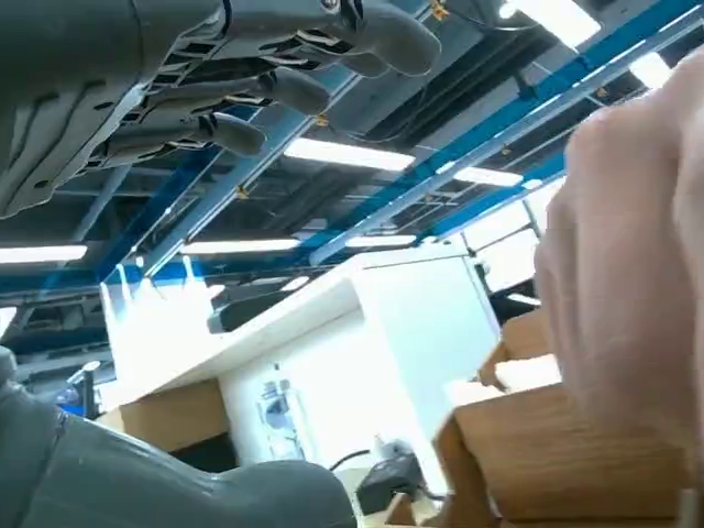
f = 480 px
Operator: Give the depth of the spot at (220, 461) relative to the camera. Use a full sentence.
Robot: The z-distance from the camera to the spot at (220, 461) is 36.8 inches.
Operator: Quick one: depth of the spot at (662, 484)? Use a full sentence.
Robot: The camera sees the spot at (662, 484) at a depth of 6.5 inches.
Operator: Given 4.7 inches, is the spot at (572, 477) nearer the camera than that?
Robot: nope
